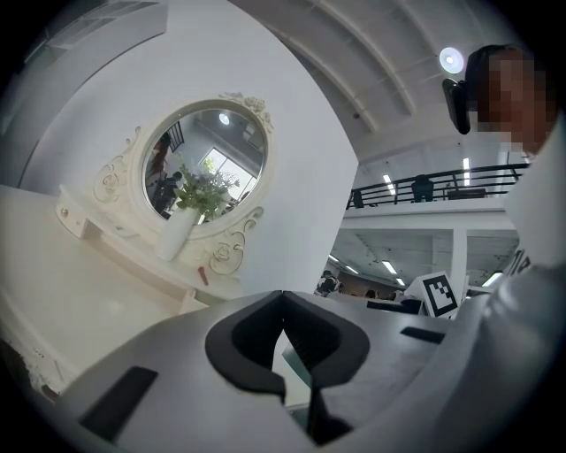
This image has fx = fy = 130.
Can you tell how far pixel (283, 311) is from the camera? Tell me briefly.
Along the camera's viewing axis, pixel (283, 311) is 9.7 cm out.
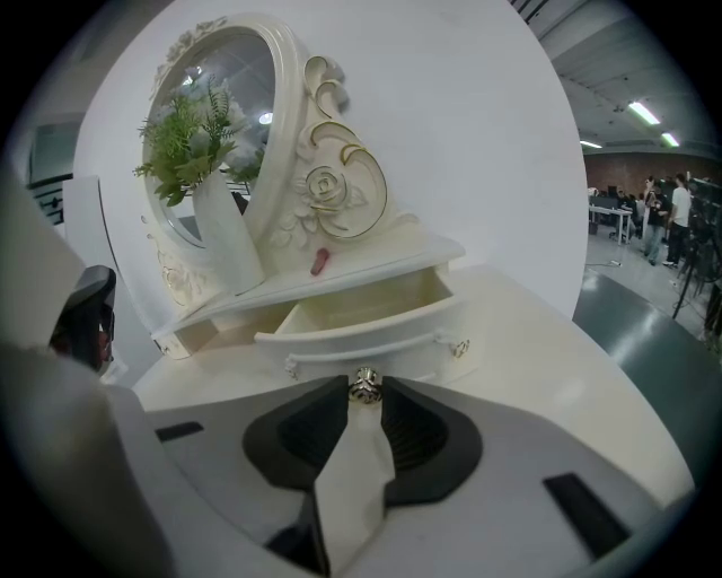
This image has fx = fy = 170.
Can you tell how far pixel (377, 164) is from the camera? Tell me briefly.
Along the camera's viewing axis, pixel (377, 164) is 20.1 cm out.
